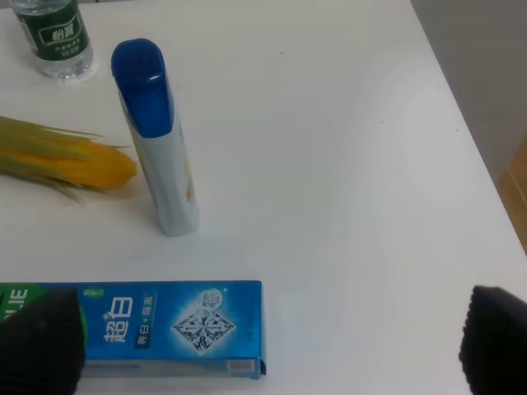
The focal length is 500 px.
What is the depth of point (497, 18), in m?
0.81
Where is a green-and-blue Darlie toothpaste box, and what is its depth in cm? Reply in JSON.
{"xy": [165, 326], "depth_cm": 34.6}
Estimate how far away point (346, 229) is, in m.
0.44
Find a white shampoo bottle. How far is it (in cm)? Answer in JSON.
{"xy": [161, 157], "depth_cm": 34.2}
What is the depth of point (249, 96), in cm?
54.5
